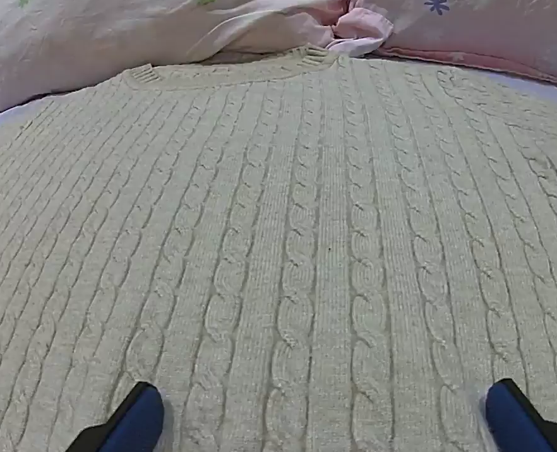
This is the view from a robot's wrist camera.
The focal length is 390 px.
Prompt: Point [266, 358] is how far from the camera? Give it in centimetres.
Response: 12.4 centimetres

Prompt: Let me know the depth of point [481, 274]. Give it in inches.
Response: 5.6 inches

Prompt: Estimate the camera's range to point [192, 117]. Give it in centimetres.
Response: 27.8 centimetres

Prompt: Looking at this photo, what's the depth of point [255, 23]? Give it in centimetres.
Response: 36.1 centimetres

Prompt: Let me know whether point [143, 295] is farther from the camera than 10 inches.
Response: Nope

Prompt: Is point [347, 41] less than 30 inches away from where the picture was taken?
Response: Yep

